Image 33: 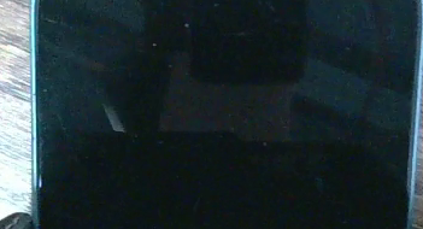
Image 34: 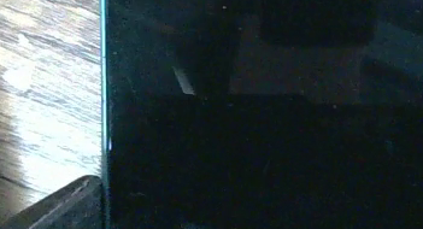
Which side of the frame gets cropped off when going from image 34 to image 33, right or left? Left
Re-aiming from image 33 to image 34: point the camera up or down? Down
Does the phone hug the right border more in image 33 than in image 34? No
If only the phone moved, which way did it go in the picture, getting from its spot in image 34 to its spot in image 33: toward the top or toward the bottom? Toward the bottom
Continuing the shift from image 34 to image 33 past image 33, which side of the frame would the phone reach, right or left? Left
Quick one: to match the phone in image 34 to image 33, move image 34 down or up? Down
